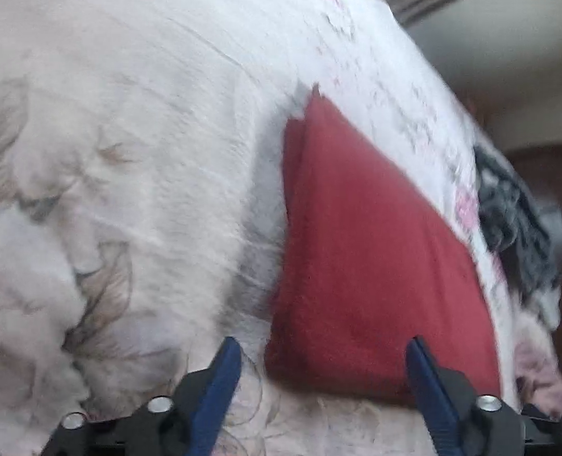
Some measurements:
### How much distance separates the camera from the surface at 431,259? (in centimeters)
Roughly 33.5 centimetres from the viewpoint.

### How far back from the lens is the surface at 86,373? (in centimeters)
I'd estimate 8.3 centimetres.

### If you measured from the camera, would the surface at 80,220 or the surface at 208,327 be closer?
The surface at 80,220 is the nearer one.

